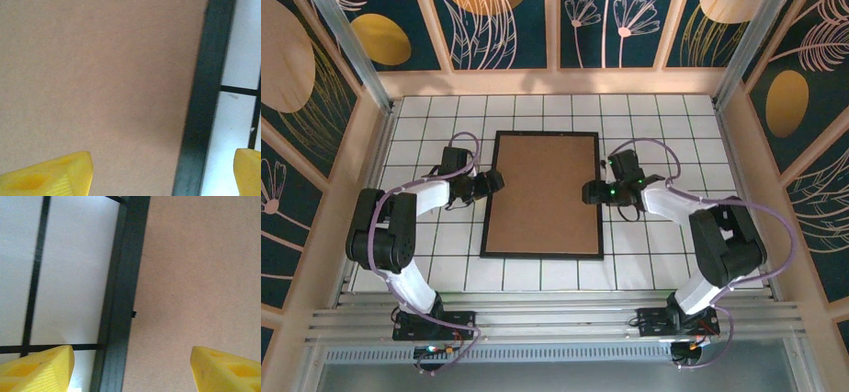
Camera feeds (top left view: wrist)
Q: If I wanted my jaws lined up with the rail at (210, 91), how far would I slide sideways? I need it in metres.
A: Best guess: 0.029 metres to the right.
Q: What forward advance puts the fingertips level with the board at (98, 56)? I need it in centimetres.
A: 8.2 centimetres along the approach axis.
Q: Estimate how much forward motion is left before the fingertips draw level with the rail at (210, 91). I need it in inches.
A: 1.4 inches.
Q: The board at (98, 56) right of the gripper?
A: nope
